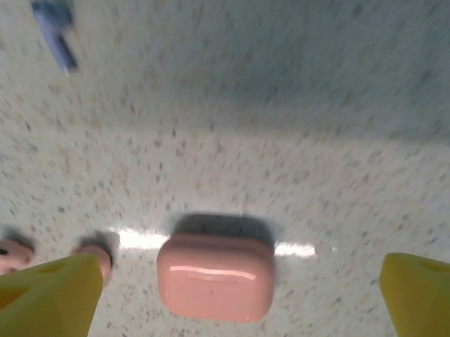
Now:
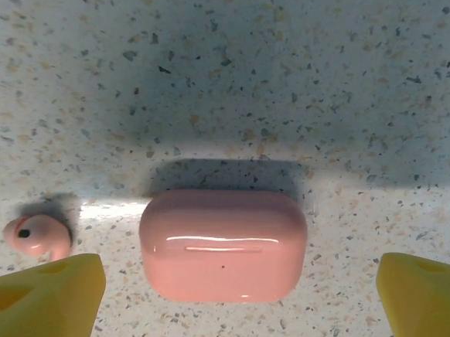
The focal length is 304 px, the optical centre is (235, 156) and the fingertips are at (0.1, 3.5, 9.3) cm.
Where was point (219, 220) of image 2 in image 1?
[210, 257]
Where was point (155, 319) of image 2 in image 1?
[167, 333]
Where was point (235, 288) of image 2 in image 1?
[221, 309]
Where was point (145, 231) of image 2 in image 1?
[160, 262]
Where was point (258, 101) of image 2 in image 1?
[242, 175]
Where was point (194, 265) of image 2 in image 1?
[192, 289]
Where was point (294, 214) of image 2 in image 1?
[264, 256]
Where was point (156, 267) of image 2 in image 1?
[166, 289]
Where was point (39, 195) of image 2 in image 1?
[93, 232]
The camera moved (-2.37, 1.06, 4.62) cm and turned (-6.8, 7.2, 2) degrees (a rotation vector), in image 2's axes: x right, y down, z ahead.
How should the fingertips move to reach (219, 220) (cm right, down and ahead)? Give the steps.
In image 1: (210, 257)
Lens distortion: small
With the camera's turn undone = (210, 257) rotated by (6.8, -7.2, -2) degrees = (175, 221)
Disparity in x = 175 - 219 = -44 px
Pixels from centre = 175 - 235 = -60 px
Depth = (focal length · move right - pixels from centre · move ahead) / disparity = (304 · (-2.37) - (-60) · 4.62) / (-44) = (-720.48 - (-277.2)) / (-44) = -443.28 / (-44) = 10.1 cm
Right of the camera = (x - centre x) · depth / focal length = (219 - 235) · 10.1 / 304 = -0.5 cm
Down from the camera = (y - centre y) · depth / focal length = (220 - 156) · 10.1 / 304 = 2.1 cm
Offset = (right, down, depth) - fingertips = (-0.5, 2.1, 10.1) - (0.1, 3.5, 9.3) = (-0.6, -1.4, 0.8) cm
Is that point where the fingertips would close? maybe
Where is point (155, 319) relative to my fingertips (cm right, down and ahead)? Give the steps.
In image 1: (167, 333)
Lens distortion: small
With the camera's turn undone = (167, 333) rotated by (6.8, -7.2, -2) degrees = (136, 295)
Disparity in y = 295 - 319 = -24 px
Pixels from centre = 295 - 156 = 139 px
Depth = (focal length · move down - pixels from centre · move ahead) / disparity = (304 · 1.06 - 139 · 4.62) / (-24) = (322.24 - 642.18) / (-24) = -319.94 / (-24) = 13.3 cm
Right of the camera = (x - centre x) · depth / focal length = (155 - 235) · 13.3 / 304 = -3.5 cm
Down from the camera = (y - centre y) · depth / focal length = (319 - 156) · 13.3 / 304 = 7.1 cm
Offset = (right, down, depth) - fingertips = (-3.5, 7.1, 13.3) - (0.1, 3.5, 9.3) = (-3.6, 3.6, 4.0) cm
Is that point where the fingertips would close? no
